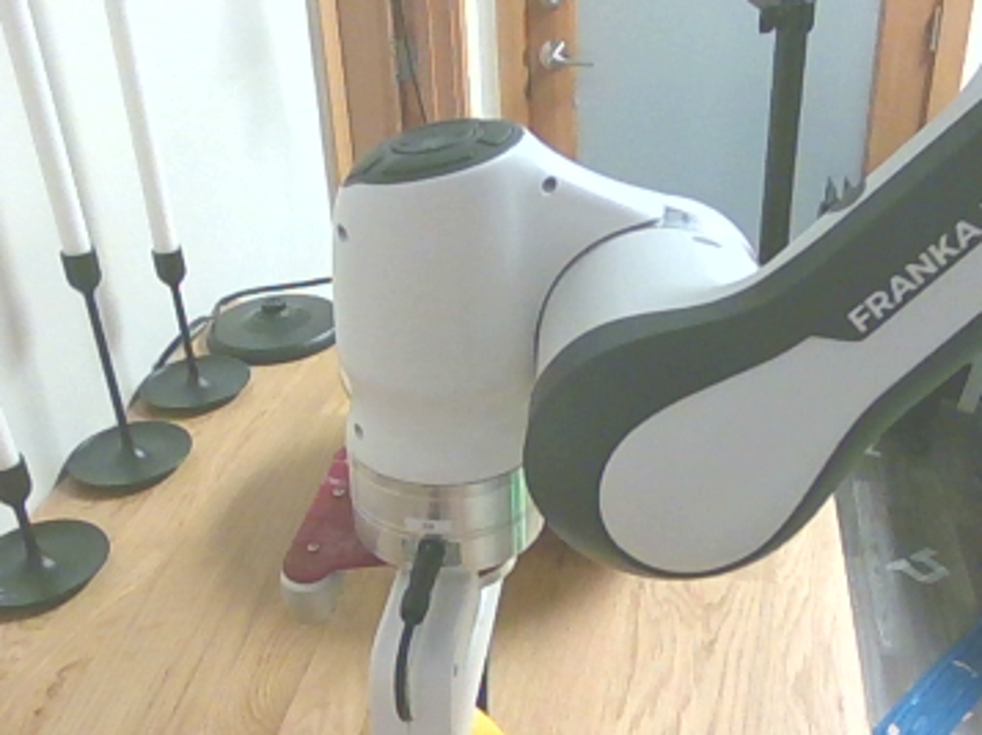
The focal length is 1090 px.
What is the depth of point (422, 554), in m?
0.45
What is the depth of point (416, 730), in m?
0.43
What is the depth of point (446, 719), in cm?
43.2
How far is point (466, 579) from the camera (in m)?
0.46
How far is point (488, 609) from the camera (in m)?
0.52
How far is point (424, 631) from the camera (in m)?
0.43
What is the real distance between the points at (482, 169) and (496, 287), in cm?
4.4
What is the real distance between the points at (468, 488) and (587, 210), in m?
0.12
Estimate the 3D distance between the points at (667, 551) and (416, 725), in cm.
14.5
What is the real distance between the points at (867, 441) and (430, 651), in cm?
18.6
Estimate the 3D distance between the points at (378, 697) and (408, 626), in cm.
3.7
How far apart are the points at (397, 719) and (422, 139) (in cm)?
23.0
